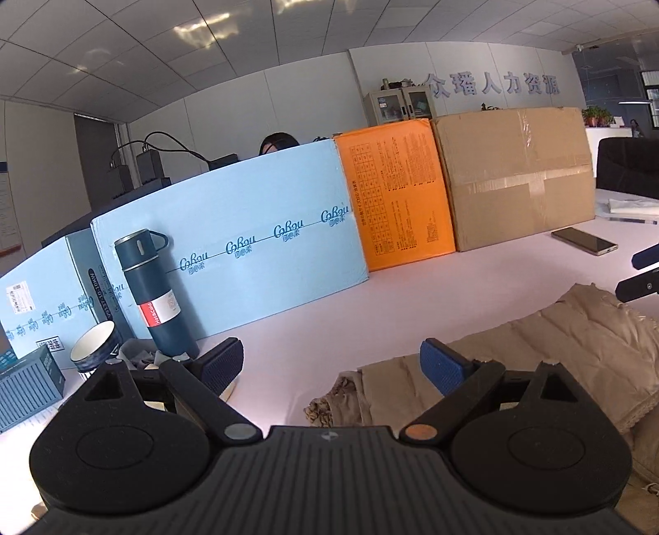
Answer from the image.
| the dark blue thermos flask located at (155, 288)-the spot at pixel (447, 54) closer to camera | the dark blue thermos flask located at (155, 288) |
| more distant: the paper cup located at (97, 345) or the spot at pixel (235, 129) | the spot at pixel (235, 129) |
| true distance the dark blue thermos flask located at (155, 288) to the paper cup located at (97, 345) | 17.6 centimeters |
| depth of the spot at pixel (260, 13) | 208.4 centimeters |
